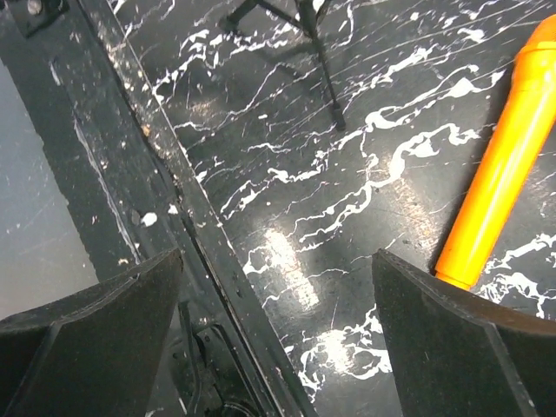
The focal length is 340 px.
Is the robot's tool lined up with the tripod stand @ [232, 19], allowing 3 centimetres of error?
no
In 3D, how far are the fingertips from the orange microphone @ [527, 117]?
Something like 23.1 centimetres.
The tripod stand — depth?
I'd say 35.0 centimetres.
